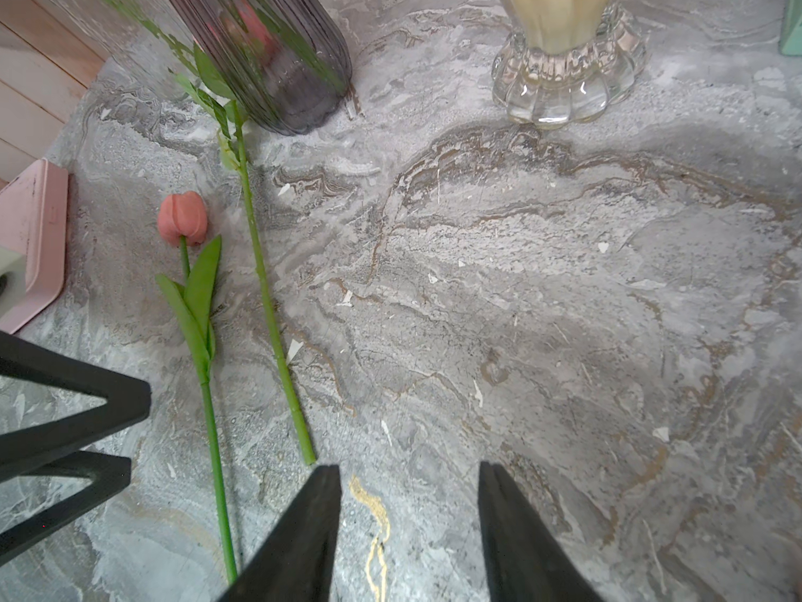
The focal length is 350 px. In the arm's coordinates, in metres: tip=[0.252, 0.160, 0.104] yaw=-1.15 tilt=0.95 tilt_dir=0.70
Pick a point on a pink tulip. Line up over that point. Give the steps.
Pink tulip: at (182, 219)
Spot straight below the gripper: (482, 470)
Gap right in the picture: about -0.228 m
Gap up in the picture: about 0.169 m
Picture right, in the arm's axes = (cos(yaw), sin(yaw)) = (cos(-1.15), sin(-1.15)) = (0.408, -0.913)
Picture up, in the arm's axes = (-sin(yaw), cos(yaw)) = (0.913, 0.408)
Move = gap right * picture right + gap up * picture up = -0.228 * (0.408, -0.913) + 0.169 * (0.913, 0.408) = (0.061, 0.277) m
Goal = tip + move = (0.252, 0.160) + (0.061, 0.277) = (0.313, 0.437) m
Distance to move = sqrt(0.061^2 + 0.277^2) = 0.284 m
Lined up already (within 0.02 m)? 0.284 >= 0.02, so no
